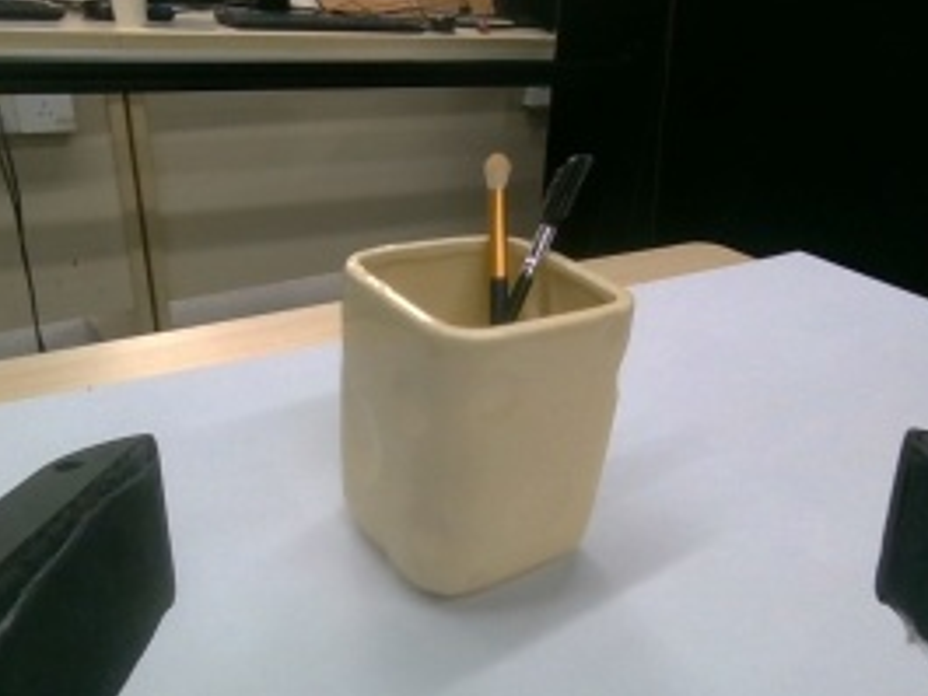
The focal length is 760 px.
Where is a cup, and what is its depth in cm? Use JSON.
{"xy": [488, 414], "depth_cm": 23.2}
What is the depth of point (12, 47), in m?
1.109
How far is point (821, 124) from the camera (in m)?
1.183
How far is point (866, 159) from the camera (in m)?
1.130
